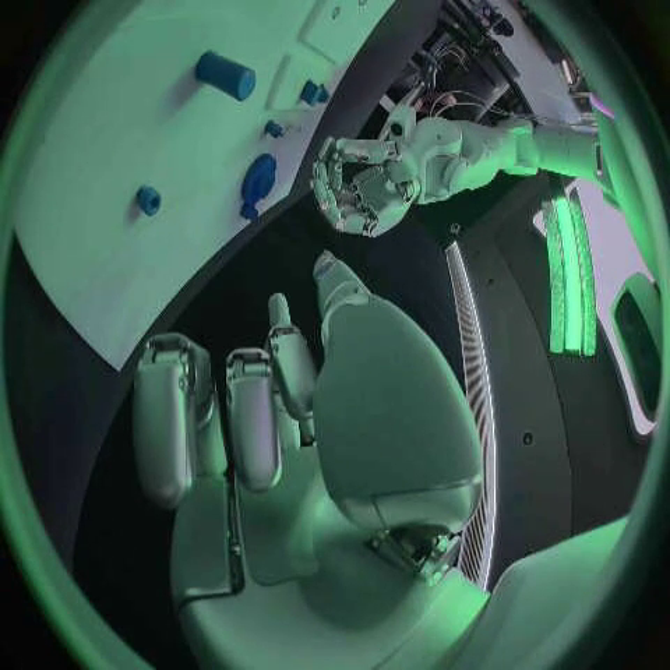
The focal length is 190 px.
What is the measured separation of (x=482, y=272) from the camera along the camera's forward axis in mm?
1865

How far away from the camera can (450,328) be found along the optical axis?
1747mm

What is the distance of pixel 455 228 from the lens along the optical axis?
2.357 m

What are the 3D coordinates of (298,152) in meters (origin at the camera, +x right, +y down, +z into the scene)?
(-0.058, -0.257, 0.273)

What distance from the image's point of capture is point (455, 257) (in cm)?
238.7

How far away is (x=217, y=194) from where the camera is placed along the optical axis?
16.4 centimetres

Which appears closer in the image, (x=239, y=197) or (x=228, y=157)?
(x=228, y=157)

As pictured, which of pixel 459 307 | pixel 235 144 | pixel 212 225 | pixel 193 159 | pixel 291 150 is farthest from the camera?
pixel 459 307

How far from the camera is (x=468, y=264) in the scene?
6.960 feet

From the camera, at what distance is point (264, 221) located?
0.357 meters

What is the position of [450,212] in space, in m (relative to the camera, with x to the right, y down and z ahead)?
(1.771, -1.438, 2.252)

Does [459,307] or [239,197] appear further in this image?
[459,307]

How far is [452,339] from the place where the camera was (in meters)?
1.719

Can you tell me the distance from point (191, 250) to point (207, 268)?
79mm

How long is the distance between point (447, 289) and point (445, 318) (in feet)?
1.763

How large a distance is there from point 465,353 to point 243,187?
2.263m

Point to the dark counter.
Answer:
(84,420)
